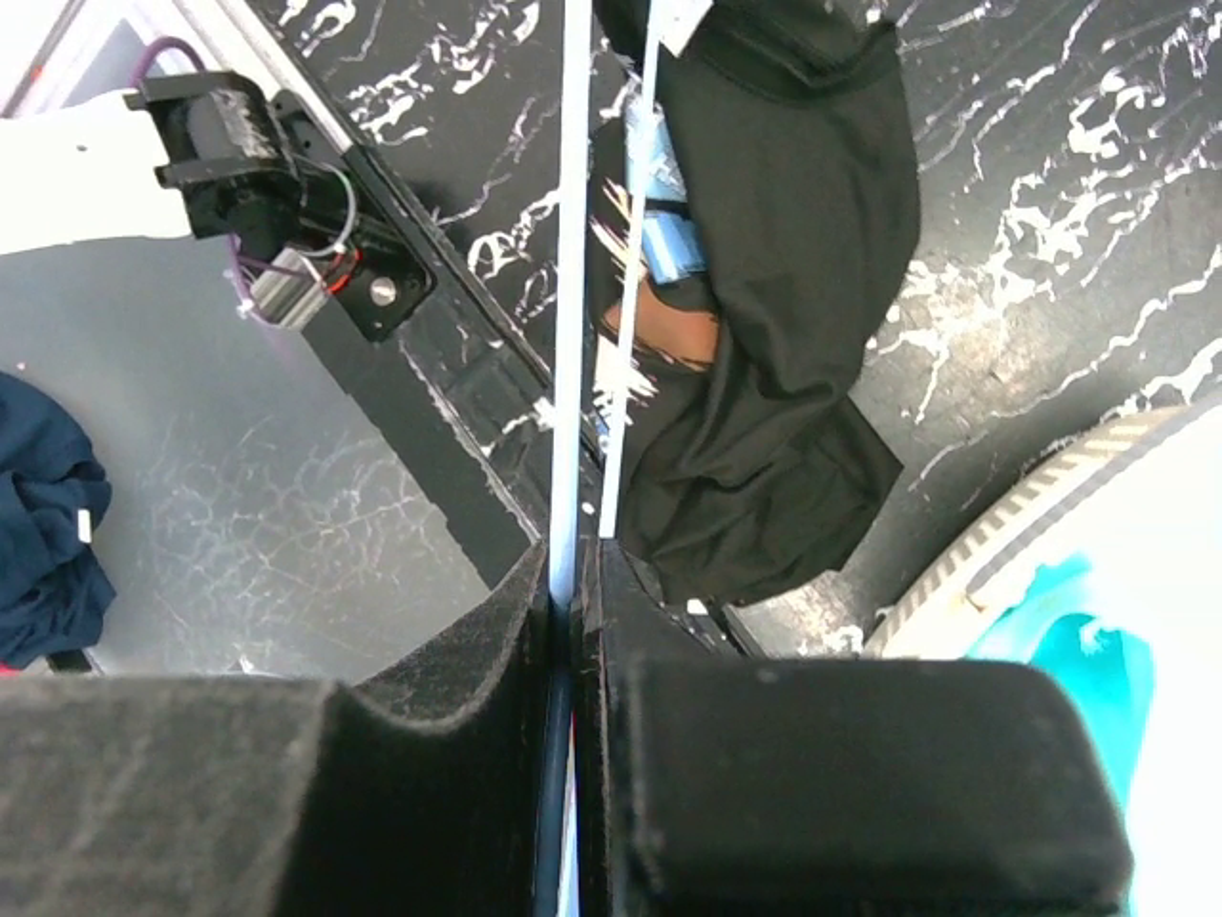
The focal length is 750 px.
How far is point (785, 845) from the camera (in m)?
0.029
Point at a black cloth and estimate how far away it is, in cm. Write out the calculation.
Location: (58, 593)
Endpoints: (57, 405), (57, 650)
Span in the image = 650 - 405 = 245 px
Physical span ≈ 21.0 cm
Depth = focal length × physical span / span in the image = 750 × 21.0 / 245 = 64.3 cm
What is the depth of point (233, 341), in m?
0.590
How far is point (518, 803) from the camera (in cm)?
9.5
